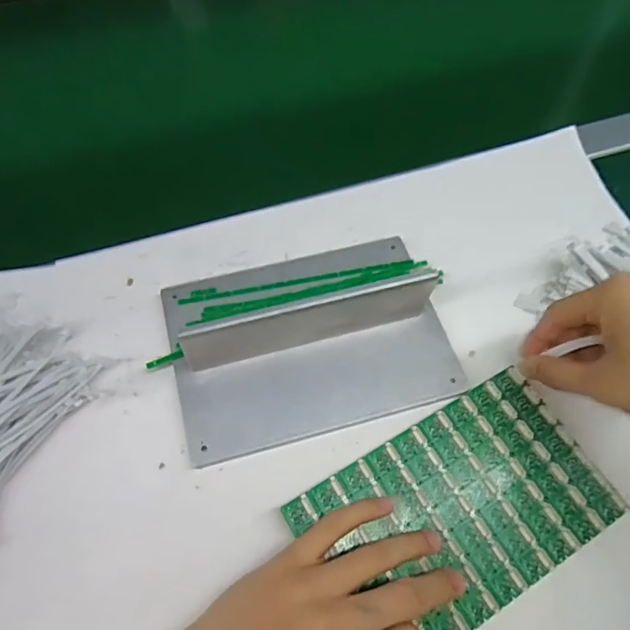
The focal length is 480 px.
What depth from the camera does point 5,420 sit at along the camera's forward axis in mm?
300

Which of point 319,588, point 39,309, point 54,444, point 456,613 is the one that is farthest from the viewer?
point 39,309

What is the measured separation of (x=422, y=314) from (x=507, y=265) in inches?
3.96

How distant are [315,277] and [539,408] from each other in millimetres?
187

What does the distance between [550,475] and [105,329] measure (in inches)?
12.79

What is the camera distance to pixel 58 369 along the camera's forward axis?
0.325m

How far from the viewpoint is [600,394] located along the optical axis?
276 millimetres

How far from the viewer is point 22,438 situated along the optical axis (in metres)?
0.302

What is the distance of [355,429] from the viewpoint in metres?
0.328

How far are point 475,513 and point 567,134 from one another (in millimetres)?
362

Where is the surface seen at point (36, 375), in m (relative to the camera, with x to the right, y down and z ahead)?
(-0.190, 0.041, 0.318)

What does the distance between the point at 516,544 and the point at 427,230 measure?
257 millimetres

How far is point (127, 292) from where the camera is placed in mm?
370

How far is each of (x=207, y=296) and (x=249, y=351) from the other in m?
0.061

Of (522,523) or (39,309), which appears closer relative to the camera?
(522,523)

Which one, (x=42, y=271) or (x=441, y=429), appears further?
(x=42, y=271)

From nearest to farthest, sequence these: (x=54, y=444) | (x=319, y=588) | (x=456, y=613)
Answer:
(x=319, y=588) < (x=456, y=613) < (x=54, y=444)

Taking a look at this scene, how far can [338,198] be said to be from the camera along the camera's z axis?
1.417 ft

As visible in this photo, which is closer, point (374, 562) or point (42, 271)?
point (374, 562)

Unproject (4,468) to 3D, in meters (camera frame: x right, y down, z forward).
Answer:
(-0.196, 0.097, 0.292)

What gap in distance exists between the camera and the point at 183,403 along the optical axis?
1.057ft

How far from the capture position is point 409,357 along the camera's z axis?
347 mm

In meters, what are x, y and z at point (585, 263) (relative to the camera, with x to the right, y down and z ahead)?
(0.208, -0.039, 0.377)
